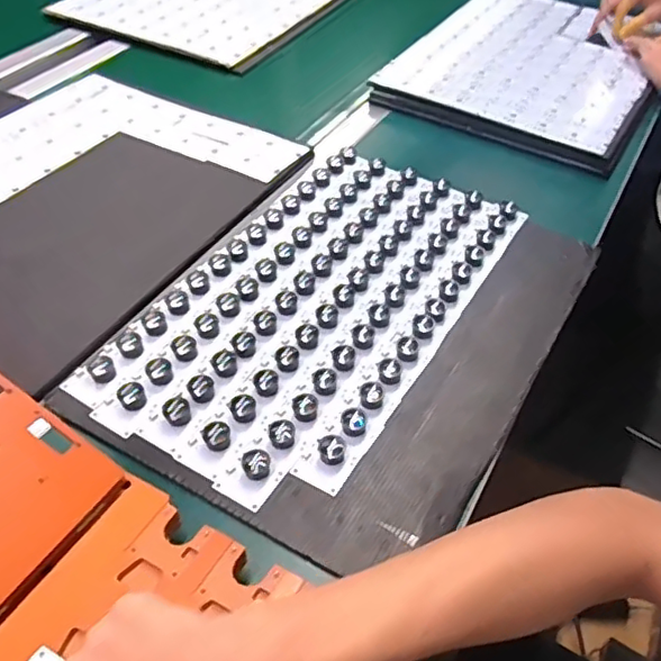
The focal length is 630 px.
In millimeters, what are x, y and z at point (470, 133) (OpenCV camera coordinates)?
(199, -277, 901)

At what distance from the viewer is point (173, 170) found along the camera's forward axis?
79.6 centimetres

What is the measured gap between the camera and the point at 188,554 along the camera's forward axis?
440 mm

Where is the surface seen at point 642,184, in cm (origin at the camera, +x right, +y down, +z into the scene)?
(49.6, -23.1, 98.2)

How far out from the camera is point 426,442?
1.741ft

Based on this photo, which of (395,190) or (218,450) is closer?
(218,450)

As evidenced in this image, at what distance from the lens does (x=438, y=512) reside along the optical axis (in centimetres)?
48.6

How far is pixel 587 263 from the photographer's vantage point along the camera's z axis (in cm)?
69.0

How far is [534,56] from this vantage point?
3.227 ft

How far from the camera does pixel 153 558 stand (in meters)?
0.439

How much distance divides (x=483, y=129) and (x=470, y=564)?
0.706 m

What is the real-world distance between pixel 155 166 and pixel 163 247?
133mm

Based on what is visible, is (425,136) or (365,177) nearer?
(365,177)

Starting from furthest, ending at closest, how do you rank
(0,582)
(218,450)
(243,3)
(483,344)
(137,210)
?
(243,3)
(137,210)
(483,344)
(218,450)
(0,582)

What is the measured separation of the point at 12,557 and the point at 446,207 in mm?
568

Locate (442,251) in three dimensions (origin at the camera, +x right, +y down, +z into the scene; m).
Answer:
(0.125, -0.087, 0.700)

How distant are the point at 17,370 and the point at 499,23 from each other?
94.6 cm

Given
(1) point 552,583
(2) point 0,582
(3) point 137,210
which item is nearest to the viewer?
(1) point 552,583

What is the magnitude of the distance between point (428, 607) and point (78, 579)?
0.250 meters

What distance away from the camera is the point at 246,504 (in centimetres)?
49.2

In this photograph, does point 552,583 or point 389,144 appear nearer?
point 552,583

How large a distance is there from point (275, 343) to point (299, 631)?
1.121 feet

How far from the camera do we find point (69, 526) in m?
0.444
